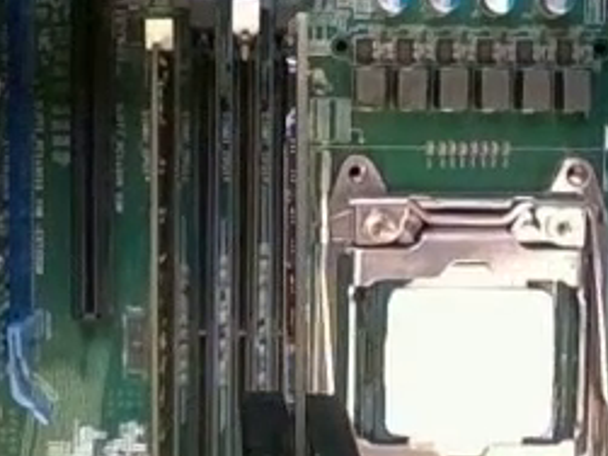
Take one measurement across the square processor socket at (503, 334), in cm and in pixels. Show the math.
Real size ≈ 7.4 cm
Edge pixels: (318, 334), (606, 334)
Size in the image = 606 - 318 = 288 px
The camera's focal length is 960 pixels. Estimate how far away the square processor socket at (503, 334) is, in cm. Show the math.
Distance from the camera = focal length · real size / size in the image = 960 · 7.4 / 288 = 24.7 cm
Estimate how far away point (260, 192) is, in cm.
24.1
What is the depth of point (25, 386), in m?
0.24
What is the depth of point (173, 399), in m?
0.24
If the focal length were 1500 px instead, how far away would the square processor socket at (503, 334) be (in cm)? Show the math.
Distance from the camera = focal length · real size / size in the image = 1500 · 7.4 / 288 = 38.5 cm
